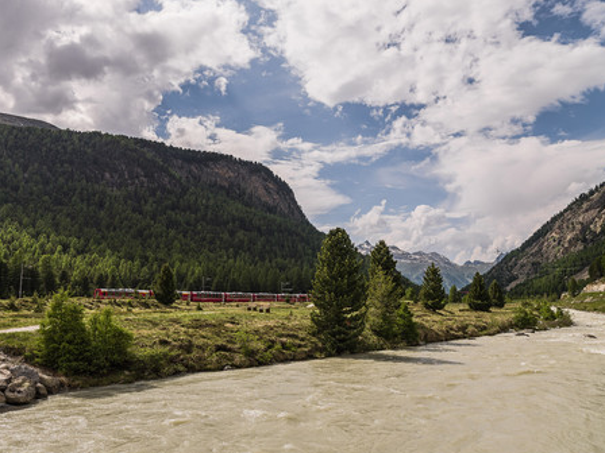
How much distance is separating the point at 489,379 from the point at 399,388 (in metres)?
8.04

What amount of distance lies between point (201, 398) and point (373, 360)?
20669 millimetres

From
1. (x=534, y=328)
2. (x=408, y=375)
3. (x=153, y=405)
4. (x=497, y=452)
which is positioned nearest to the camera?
(x=497, y=452)

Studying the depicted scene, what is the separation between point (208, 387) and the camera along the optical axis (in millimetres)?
26230

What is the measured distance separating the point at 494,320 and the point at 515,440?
68.4m

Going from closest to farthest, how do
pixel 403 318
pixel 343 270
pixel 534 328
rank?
pixel 343 270 < pixel 403 318 < pixel 534 328

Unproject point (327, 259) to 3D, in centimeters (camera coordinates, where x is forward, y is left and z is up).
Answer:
(4404, -278, -377)

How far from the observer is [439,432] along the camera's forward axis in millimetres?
17312

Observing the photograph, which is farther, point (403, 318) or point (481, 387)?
point (403, 318)

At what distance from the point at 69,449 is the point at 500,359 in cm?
3744

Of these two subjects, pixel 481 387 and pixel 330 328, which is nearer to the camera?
pixel 481 387

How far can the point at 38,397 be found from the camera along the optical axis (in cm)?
2296

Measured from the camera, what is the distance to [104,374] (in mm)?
27621

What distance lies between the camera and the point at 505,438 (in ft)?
53.9

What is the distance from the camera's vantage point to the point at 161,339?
34.9 meters

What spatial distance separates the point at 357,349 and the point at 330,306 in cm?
636

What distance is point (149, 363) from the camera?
30.2 m

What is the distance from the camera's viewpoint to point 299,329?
46844 mm

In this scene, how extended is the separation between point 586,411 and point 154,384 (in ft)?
84.0

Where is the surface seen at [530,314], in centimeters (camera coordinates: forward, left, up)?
(7971, -4557, -1791)

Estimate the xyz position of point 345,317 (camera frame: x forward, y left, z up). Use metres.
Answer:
(43.39, -4.65, -10.03)

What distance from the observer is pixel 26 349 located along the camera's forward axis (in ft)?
89.6

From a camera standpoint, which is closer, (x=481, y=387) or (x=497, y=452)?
(x=497, y=452)
